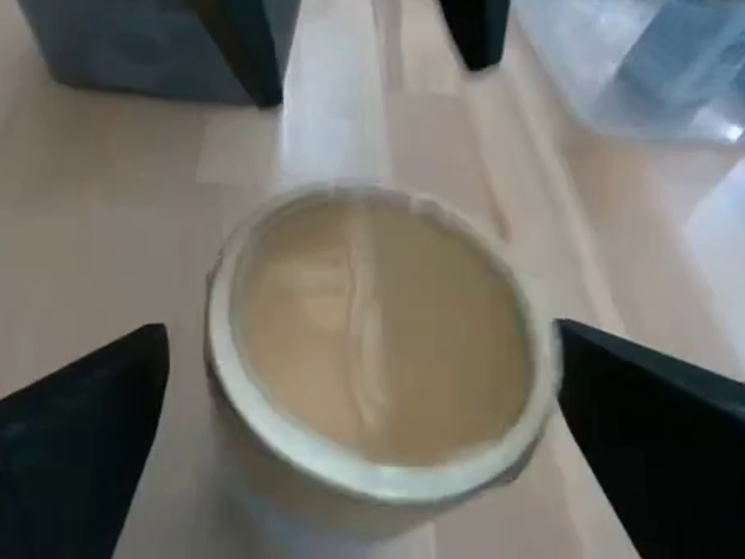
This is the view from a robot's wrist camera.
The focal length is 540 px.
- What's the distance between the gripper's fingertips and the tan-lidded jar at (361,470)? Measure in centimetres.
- ~3.9 centimetres
